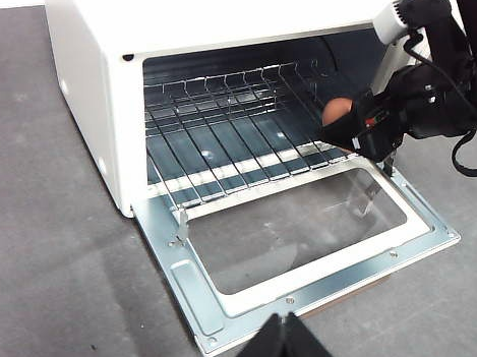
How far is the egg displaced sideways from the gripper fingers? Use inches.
Close to 2.0 in to the right.
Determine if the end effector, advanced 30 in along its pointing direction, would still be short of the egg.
no
